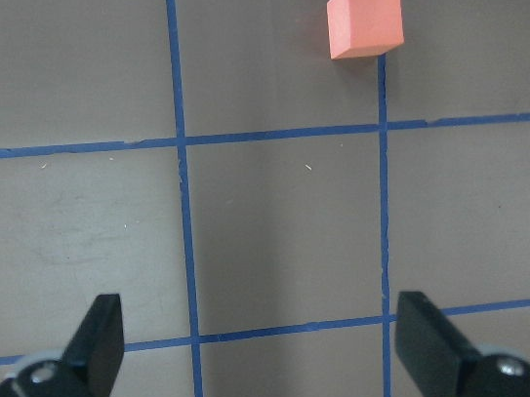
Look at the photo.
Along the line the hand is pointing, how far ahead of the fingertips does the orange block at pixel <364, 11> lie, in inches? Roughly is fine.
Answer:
14
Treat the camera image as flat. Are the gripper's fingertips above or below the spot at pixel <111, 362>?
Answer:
above
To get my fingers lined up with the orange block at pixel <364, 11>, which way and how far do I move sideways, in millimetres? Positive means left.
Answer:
-122
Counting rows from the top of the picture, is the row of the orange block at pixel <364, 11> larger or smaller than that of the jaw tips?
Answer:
smaller
